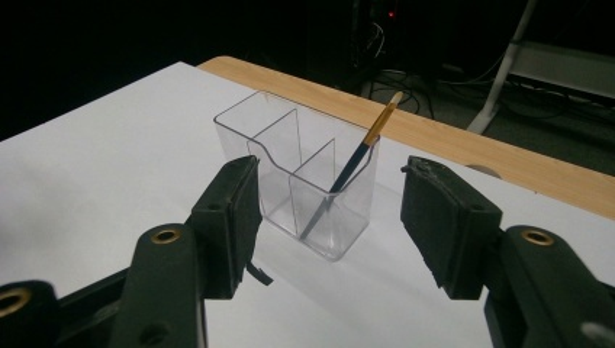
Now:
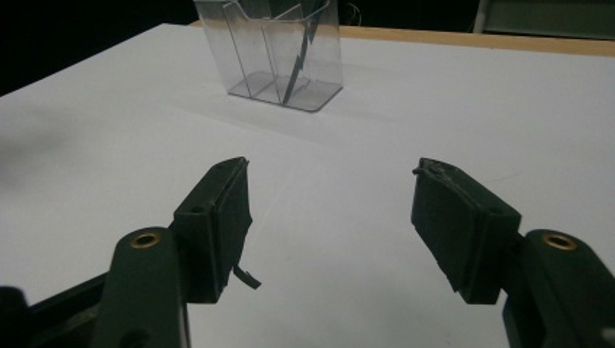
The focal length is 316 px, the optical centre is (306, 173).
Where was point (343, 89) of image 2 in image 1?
[368, 226]
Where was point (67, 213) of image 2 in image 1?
out of view
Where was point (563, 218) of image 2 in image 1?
out of view
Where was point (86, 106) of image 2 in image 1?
[86, 179]
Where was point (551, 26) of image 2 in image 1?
[578, 83]
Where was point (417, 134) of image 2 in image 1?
[445, 328]
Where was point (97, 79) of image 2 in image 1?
[103, 135]
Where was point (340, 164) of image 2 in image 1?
out of view
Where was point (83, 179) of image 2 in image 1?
hidden
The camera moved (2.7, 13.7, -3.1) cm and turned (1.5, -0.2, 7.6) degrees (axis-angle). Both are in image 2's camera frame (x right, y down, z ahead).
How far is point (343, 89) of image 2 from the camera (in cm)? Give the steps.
Same point in image 1: (368, 226)
Lens distortion: small
With the camera's turn undone = (368, 226) rotated by (-1.5, 0.2, -7.6) degrees = (376, 226)
Shift in y = 226 − 89 = 137 px
Pixels from centre = 226 − 173 = 53 px
Depth = (focal length × move down − pixels from centre × move ahead) ÷ shift = (316 × 13.7 − 53 × (-3.1)) ÷ 137 = (4329.2 − (-164.3)) ÷ 137 = 4493.5 ÷ 137 = 32.8 cm
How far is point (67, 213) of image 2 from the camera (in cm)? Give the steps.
Same point in image 1: out of view, so can't triangulate
Depth by eye ≈ 25.1 cm
